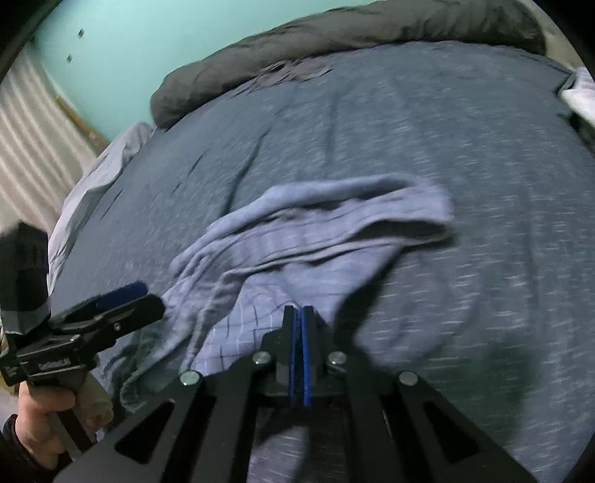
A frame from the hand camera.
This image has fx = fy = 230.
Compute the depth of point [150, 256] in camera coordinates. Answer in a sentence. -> Along the camera's viewing axis, point [150, 256] is 10.7 inches out.
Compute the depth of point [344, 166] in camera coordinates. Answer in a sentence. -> Along the camera's viewing axis, point [344, 166] is 8.1 inches out.
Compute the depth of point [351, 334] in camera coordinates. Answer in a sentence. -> Along the camera's viewing axis, point [351, 334] is 5.0 inches out.
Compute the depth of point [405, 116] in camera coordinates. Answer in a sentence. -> Along the camera's viewing axis, point [405, 116] is 8.5 inches out.
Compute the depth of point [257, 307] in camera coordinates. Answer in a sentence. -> Along the camera's viewing axis, point [257, 307] is 5.3 inches out.
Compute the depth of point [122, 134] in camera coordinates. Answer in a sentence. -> Along the camera's viewing axis, point [122, 134] is 41.6 inches out.
